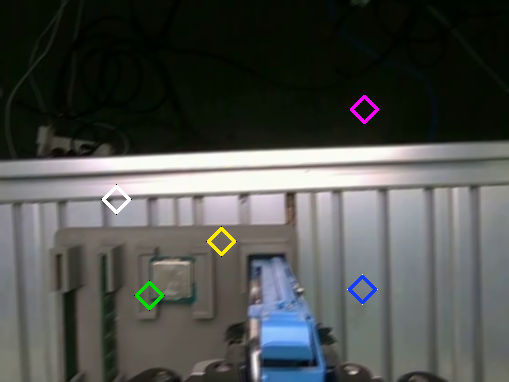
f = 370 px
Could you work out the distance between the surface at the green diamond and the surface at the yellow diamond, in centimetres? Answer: 7.4 cm
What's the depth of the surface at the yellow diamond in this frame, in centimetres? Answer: 30.4 cm
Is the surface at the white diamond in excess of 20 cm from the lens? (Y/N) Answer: Y
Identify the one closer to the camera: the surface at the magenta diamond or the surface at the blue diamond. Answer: The surface at the blue diamond
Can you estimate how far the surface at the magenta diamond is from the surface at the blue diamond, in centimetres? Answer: 92.5 cm
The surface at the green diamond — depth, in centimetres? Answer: 29.4 cm
